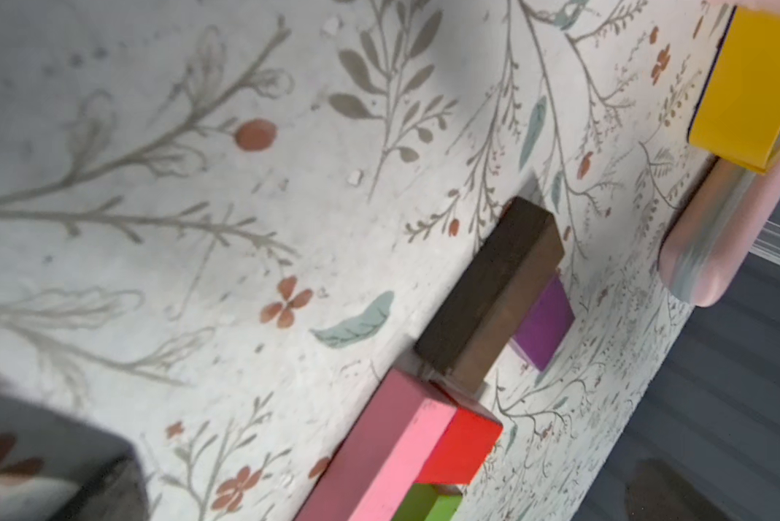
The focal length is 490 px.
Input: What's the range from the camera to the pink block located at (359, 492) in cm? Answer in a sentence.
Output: The pink block located at (359, 492) sits about 14.3 cm away.
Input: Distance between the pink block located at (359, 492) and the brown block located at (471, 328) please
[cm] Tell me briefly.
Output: Approximately 5.5 cm.
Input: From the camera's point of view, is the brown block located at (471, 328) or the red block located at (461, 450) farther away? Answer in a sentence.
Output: The farther one is the red block.
